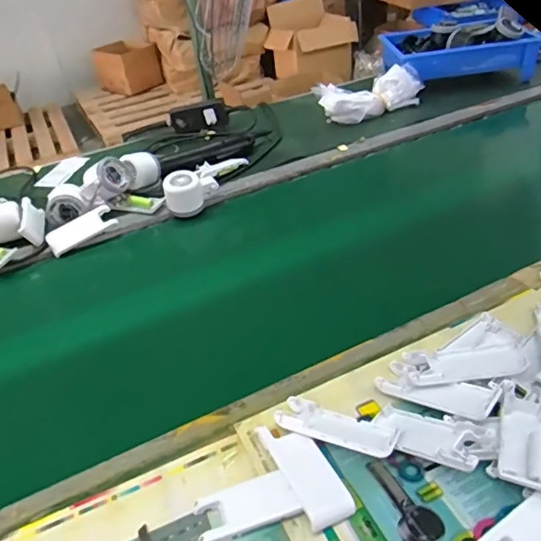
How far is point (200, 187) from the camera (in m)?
0.834
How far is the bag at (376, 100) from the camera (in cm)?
106.0
